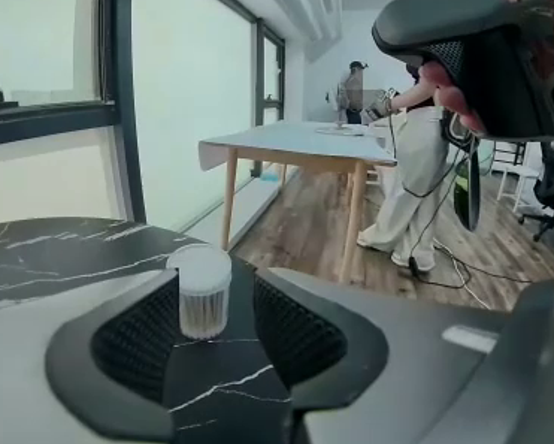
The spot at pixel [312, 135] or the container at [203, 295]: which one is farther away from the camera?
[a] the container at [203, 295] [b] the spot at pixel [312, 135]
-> b
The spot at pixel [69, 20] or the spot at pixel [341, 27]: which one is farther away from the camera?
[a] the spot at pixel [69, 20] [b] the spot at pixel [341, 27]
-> b
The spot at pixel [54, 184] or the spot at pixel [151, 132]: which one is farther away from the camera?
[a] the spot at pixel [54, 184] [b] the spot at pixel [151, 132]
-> b
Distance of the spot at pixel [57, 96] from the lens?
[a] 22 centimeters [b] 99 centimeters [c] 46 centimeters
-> c
